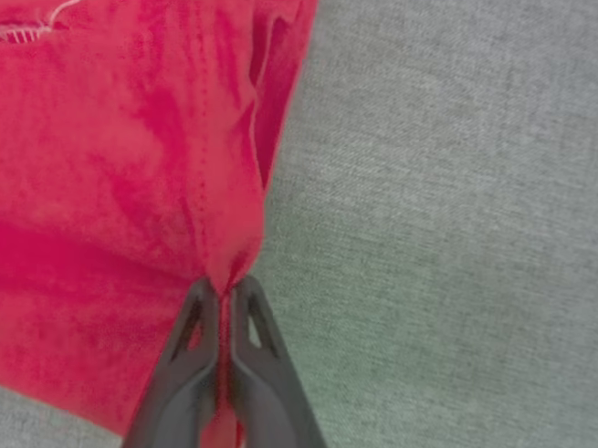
does the spot at (292, 61) exceed 83 millimetres in distance from the camera
Write 1 for yes and 0 for no.
1
In this picture, how far from the camera is the spot at (286, 311)? Measure in millimeters.
135 millimetres
How far does the spot at (476, 68) lie from the point of view of this shot? Measure in millimeters.
148 millimetres
Depth reading at the spot at (310, 6)? Measure in millimeters.
131 millimetres
What depth does the camera see the spot at (399, 36) at? Measure in millimeters.
144 millimetres
In the actual world, the spot at (522, 159) is how far from the spot at (310, 6)? Measure in millimeters.
79 millimetres
Tell me the distance from the viewpoint to the spot at (427, 151). Measure in millimeters.
143 millimetres
